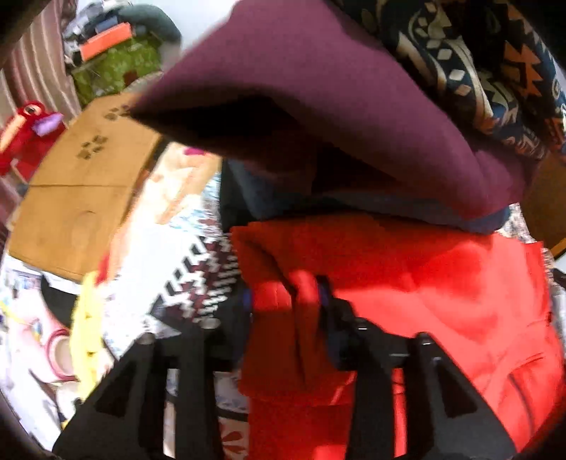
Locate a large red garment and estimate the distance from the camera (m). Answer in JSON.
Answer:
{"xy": [442, 294], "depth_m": 0.099}

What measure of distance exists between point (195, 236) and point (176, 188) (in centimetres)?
12.0

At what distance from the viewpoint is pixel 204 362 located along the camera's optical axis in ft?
0.184

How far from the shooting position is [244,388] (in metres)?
0.080

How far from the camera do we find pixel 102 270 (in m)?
0.126

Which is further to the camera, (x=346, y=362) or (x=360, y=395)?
(x=346, y=362)

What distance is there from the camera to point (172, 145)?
0.972 ft

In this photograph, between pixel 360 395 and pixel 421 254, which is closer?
pixel 360 395

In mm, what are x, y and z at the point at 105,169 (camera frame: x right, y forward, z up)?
(-309, 276, 103)

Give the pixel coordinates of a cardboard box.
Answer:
(81,198)

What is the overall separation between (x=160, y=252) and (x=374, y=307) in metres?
0.127

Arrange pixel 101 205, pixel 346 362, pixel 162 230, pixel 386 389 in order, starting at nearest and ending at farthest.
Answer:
pixel 386 389 < pixel 346 362 < pixel 162 230 < pixel 101 205

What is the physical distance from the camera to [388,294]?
0.327 feet

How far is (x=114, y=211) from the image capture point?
0.250 meters

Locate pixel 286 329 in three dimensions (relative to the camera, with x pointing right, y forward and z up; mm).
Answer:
(2, 92, -46)

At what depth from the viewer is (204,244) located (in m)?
0.130

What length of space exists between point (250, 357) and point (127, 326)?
73mm

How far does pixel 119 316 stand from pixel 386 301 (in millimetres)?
150

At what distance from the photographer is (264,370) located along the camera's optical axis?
0.083 m
